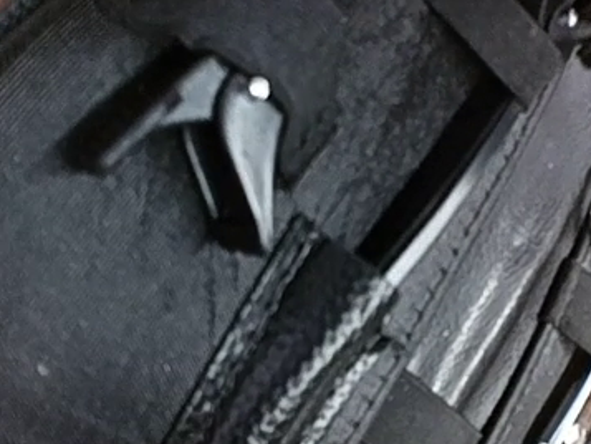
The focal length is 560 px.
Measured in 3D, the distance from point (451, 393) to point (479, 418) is 0.5 inches.
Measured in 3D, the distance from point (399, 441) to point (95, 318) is 2.5 inches.
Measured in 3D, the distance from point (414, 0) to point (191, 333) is 2.9 inches.
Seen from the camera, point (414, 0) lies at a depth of 4.0 inches.
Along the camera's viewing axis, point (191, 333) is 3.5 inches out.
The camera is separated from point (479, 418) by 4.6 inches.
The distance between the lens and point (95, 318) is 3.3 inches.
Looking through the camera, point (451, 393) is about 4.4 inches away.
